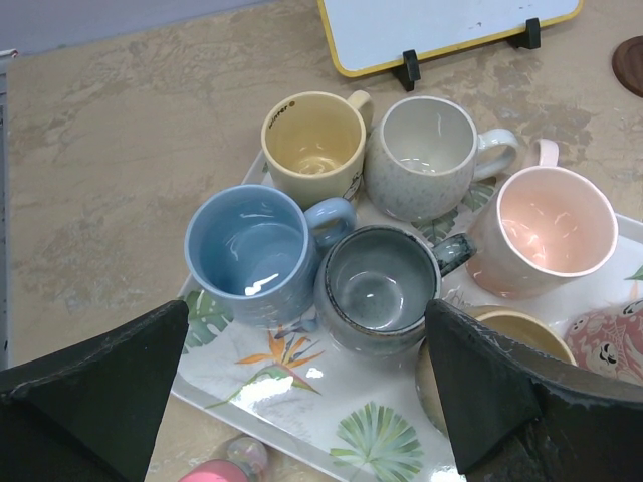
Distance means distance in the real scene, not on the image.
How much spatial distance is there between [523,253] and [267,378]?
25.0 cm

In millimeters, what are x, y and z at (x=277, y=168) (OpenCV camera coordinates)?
(-36, -57, 292)

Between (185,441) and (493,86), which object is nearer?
(185,441)

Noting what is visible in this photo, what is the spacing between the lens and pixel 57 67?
0.457 meters

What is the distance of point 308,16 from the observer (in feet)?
1.564

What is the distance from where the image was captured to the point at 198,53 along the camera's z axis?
460 millimetres

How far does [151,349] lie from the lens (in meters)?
0.118

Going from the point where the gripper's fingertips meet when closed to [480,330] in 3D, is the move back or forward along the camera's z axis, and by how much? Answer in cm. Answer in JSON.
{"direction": "back", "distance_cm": 3.9}

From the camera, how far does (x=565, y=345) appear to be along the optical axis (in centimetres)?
24.8

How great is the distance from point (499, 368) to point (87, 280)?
1.263 ft

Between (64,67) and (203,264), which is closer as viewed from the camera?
(203,264)

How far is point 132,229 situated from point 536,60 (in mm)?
482

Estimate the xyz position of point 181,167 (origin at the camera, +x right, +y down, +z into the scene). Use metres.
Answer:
(-0.152, -0.081, 0.407)

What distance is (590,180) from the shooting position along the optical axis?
39.6cm

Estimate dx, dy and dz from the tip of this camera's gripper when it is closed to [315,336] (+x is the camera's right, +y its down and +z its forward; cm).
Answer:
(-0.1, 5.5, 19.1)

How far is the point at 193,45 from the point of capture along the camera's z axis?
46.5cm

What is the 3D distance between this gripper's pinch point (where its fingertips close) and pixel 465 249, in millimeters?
174

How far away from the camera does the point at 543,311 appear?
0.344 meters

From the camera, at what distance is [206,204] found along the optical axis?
29.0 cm

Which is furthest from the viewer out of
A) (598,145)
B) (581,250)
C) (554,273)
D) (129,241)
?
(598,145)

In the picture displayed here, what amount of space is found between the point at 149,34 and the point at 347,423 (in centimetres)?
49.0

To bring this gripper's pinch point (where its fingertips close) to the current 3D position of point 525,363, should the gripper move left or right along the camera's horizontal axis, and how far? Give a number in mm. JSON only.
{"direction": "right", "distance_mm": 53}

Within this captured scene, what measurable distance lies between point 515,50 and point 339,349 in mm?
399

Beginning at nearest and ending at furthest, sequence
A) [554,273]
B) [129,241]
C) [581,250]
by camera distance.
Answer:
[554,273]
[581,250]
[129,241]

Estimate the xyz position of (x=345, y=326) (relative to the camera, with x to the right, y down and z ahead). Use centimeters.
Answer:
(1.2, 5.5, 26.3)

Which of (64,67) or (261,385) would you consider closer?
(261,385)

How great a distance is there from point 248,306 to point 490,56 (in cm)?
39.9
